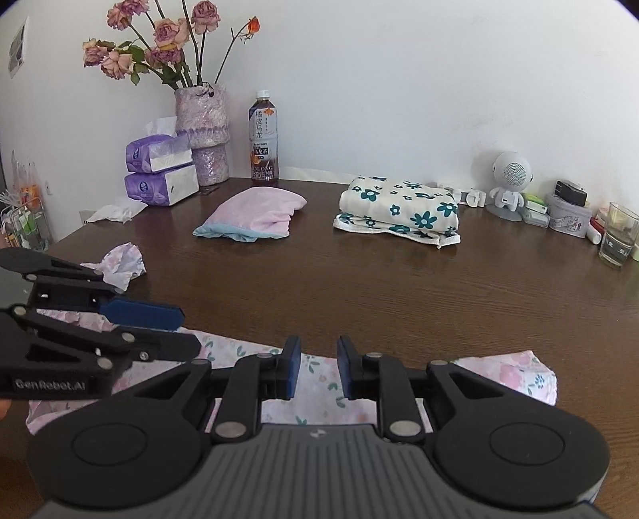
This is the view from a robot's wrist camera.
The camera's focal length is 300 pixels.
estimated depth of the tea bottle at [264, 140] (m) = 0.59
point [244, 403] range from camera (m) = 0.07
point [103, 184] behind point [350, 274] (depth) (m) = 0.59
measured depth of point [160, 178] (m) = 0.50
point [118, 330] depth value (m) = 0.13
